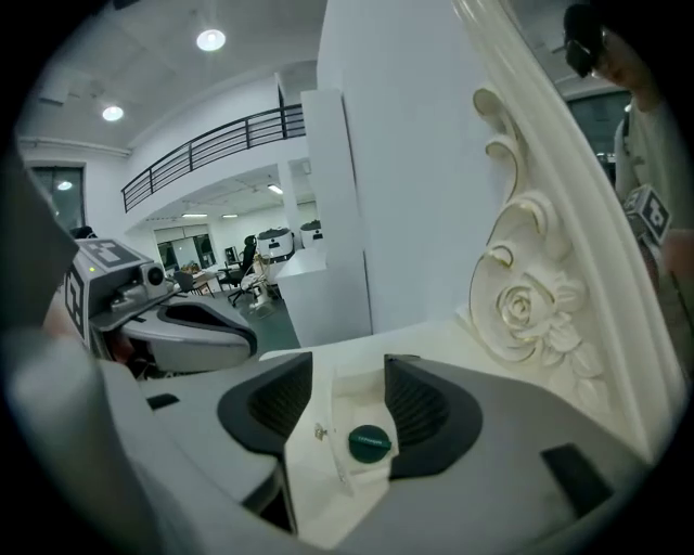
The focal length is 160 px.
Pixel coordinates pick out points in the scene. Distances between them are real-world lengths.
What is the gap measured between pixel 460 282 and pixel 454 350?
120 mm

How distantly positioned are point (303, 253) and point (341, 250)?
2.690ft

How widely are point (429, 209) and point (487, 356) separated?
0.927 feet

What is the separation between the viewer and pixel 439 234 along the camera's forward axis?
0.295m

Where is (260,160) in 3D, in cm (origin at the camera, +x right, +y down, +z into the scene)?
(-168.0, -220.9, 261.2)

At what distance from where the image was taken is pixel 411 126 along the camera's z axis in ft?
0.883

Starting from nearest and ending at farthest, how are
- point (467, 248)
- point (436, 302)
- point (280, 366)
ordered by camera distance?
point (280, 366)
point (467, 248)
point (436, 302)

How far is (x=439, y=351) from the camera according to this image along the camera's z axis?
20.9cm

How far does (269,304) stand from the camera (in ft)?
8.178

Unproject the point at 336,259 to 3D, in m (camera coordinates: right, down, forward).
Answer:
(-0.066, -0.093, 1.052)

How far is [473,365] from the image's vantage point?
172mm

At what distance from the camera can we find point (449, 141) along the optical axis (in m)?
0.192

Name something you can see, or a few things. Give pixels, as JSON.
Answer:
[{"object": "rose scroll", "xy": [521, 309]}]

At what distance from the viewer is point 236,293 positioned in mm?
2726

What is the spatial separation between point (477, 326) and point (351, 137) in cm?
103.2

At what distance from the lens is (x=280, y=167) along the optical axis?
2697 mm

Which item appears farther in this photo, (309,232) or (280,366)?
(309,232)

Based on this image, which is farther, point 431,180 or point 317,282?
point 317,282
